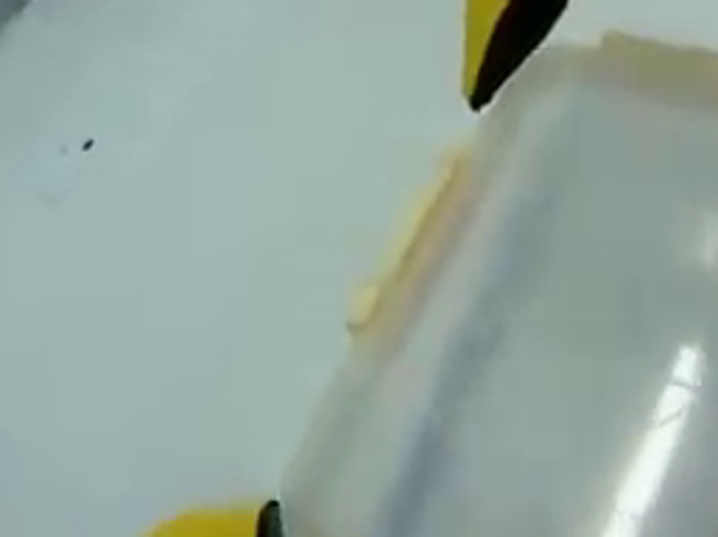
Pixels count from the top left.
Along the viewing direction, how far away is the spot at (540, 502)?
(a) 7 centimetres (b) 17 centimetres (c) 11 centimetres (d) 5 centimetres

(b) 17 centimetres

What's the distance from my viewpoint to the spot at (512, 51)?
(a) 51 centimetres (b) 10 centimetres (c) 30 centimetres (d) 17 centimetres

(d) 17 centimetres

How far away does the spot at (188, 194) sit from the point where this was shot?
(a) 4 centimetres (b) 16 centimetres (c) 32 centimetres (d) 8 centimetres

(c) 32 centimetres

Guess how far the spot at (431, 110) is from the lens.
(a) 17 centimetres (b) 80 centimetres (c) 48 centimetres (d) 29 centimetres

(d) 29 centimetres

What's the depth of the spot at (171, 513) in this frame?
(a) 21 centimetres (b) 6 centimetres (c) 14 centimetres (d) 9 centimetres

(a) 21 centimetres

